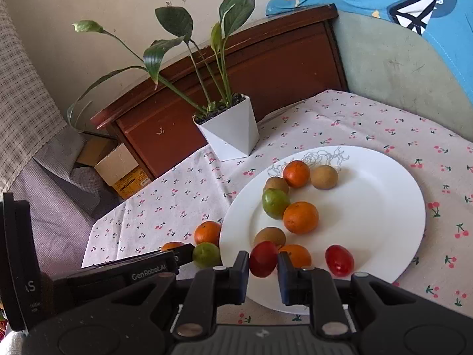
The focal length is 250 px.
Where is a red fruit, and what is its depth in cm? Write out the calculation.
Position in the image: (339, 259)
Opposite edges: (327, 266), (351, 254)
Span in pixels = √((351 − 327)² + (266 − 254)²) = 27 px
Actual span ≈ 2.0 cm
Distance = focal length × actual span / span in pixels = 250 × 2.0 / 27 = 18.5 cm
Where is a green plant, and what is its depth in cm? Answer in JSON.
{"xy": [175, 23], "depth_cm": 30.8}
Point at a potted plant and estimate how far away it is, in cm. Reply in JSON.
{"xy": [227, 123], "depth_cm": 34.5}
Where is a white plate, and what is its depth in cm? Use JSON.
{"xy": [374, 211], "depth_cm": 21.3}
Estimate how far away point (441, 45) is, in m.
0.204
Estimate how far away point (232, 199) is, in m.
0.315
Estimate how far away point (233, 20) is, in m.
0.309
